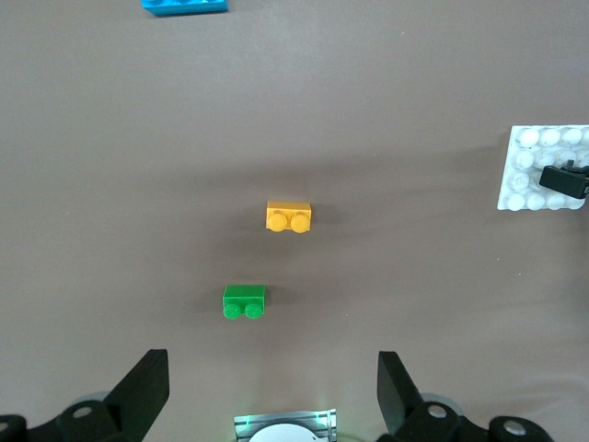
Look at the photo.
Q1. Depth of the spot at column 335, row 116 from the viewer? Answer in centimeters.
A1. Relative to the camera, the spot at column 335, row 116 sits at a depth of 49.8 cm.

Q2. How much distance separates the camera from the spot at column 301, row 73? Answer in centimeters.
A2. From the lens, the spot at column 301, row 73 is about 47.6 cm away.

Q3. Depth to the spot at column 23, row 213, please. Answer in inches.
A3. Measured from the camera, the spot at column 23, row 213 is 20.4 in away.

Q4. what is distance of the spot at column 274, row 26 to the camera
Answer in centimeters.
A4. From where the picture was taken, the spot at column 274, row 26 is about 45.5 cm away.

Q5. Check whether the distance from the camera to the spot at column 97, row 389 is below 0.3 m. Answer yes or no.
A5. no

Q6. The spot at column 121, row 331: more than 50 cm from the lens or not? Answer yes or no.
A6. yes

